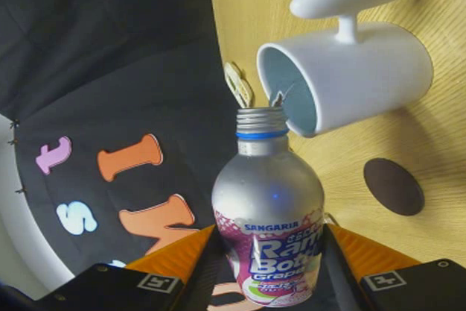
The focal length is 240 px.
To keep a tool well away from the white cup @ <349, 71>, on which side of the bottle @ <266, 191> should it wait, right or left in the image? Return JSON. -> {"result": "left"}
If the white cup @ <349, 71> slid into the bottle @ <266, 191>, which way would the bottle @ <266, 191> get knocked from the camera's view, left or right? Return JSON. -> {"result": "left"}
